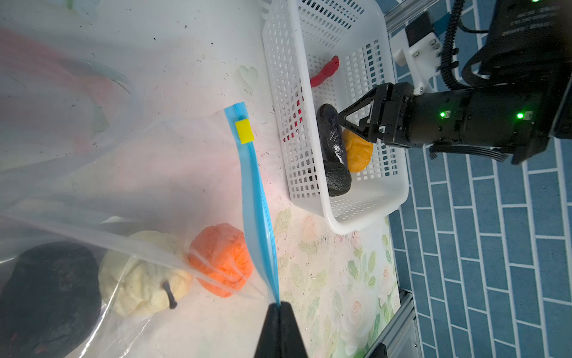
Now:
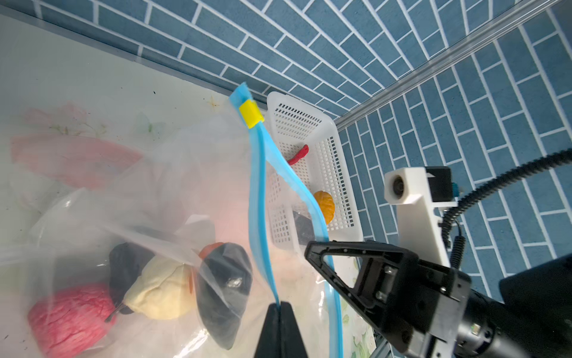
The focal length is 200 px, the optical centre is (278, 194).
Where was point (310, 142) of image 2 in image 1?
[341, 52]
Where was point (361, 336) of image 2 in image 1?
[386, 296]
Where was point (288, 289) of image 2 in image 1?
[308, 254]
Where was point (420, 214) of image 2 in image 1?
moved
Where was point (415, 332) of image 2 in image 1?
moved
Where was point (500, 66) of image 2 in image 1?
out of view
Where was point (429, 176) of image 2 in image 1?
moved
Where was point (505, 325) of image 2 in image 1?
moved
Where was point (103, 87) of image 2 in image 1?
out of view
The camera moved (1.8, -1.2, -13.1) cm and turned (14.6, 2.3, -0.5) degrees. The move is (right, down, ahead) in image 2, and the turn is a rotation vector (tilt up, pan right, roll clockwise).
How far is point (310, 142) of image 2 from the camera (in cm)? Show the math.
Match in image 1: (341, 52)
Lens distortion: small, but non-square pixels can throw off triangulation
Depth ~ 60.5 cm
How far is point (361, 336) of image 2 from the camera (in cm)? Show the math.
Match in image 1: (386, 296)
Lens distortion: small, but non-square pixels can throw off triangulation
Depth ~ 59.8 cm
